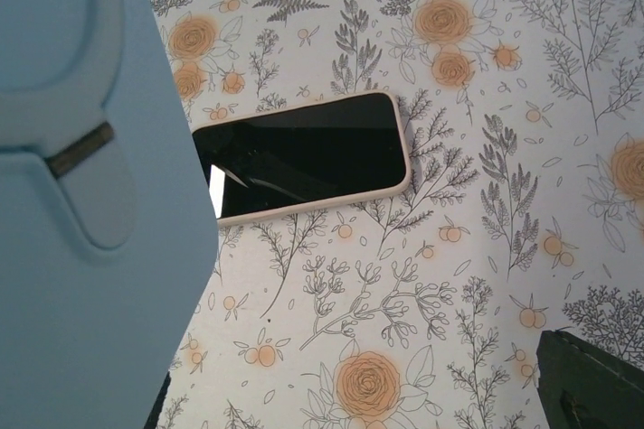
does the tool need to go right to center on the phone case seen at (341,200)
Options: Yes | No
No

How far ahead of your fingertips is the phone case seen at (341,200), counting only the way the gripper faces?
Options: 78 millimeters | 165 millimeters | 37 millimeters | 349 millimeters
165 millimeters

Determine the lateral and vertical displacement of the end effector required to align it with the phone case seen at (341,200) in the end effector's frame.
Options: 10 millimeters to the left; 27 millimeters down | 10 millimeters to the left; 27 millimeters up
10 millimeters to the left; 27 millimeters down

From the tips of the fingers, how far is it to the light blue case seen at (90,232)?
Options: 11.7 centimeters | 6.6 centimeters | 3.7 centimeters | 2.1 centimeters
6.6 centimeters

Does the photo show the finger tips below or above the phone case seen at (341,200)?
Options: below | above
below

